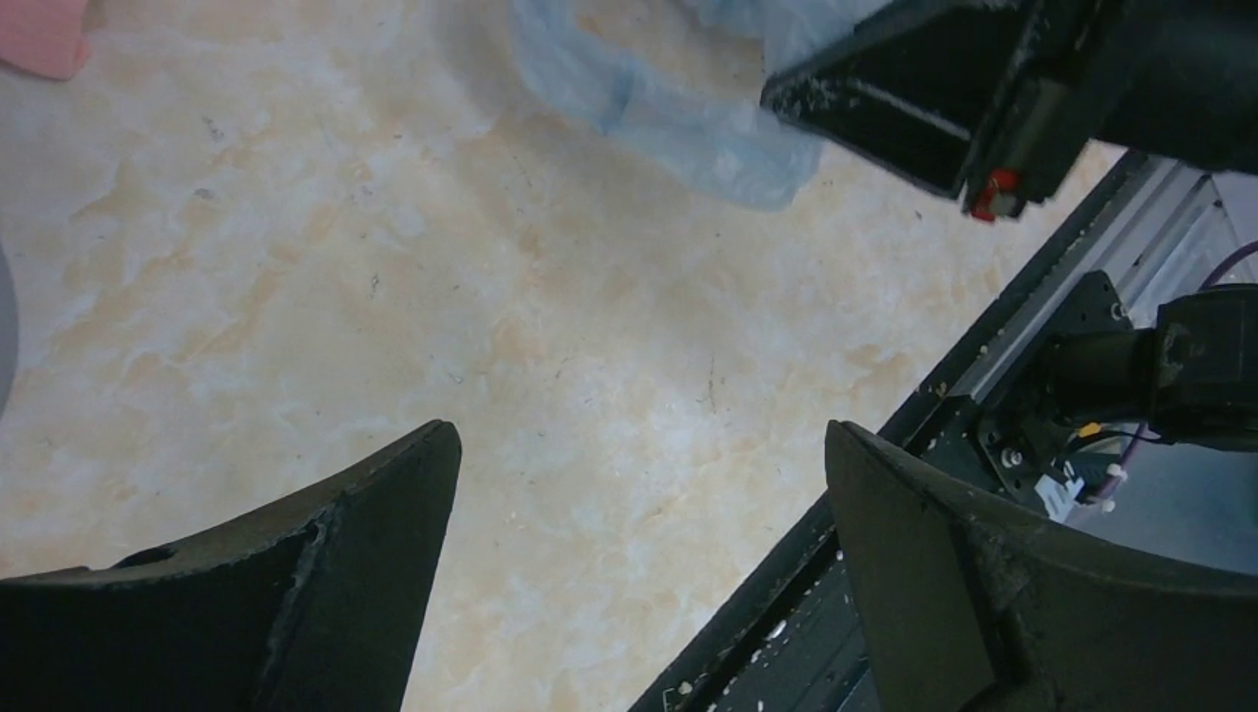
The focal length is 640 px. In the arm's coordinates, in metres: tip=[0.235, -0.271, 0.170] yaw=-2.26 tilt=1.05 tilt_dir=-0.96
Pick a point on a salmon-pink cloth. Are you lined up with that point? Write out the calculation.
Salmon-pink cloth: at (49, 51)
Spot straight below the gripper: (493, 437)
Error right in the picture ≈ -0.161 m
Error up in the picture ≈ 0.131 m
Picture right, in the arm's axes = (cos(yaw), sin(yaw)) = (cos(-2.26), sin(-2.26)) = (-0.636, -0.772)
Picture up, in the arm's axes = (-sin(yaw), cos(yaw)) = (0.772, -0.636)
Move = error right × picture right + error up × picture up = -0.161 × (-0.636, -0.772) + 0.131 × (0.772, -0.636) = (0.204, 0.041) m
Goal = tip + move = (0.235, -0.271) + (0.204, 0.041) = (0.439, -0.230) m
Distance to move = √(0.204² + 0.041²) = 0.208 m
Lined up (within 0.02 m)? 0.208 ≥ 0.02, so no
